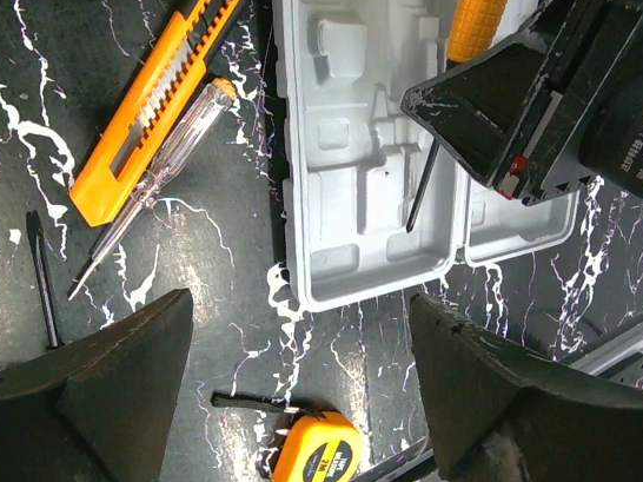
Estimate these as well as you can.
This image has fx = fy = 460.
To list the orange utility knife at x=161, y=79 ahead of the yellow tape measure at x=317, y=457 when naming things across the image from one edge to the other, which edge, right or left, do you begin at?
(A) right (B) left
(B) left
After giving the photo a quarter turn to the right, is the gripper below or above the orange utility knife at x=161, y=79?
(A) above (B) below
(B) below
Adding atmospheric haze in post, where far objects fade toward gray, which of the orange utility knife at x=161, y=79 or the yellow tape measure at x=317, y=457 would keep more of its original color?
(A) the yellow tape measure (B) the orange utility knife
(B) the orange utility knife
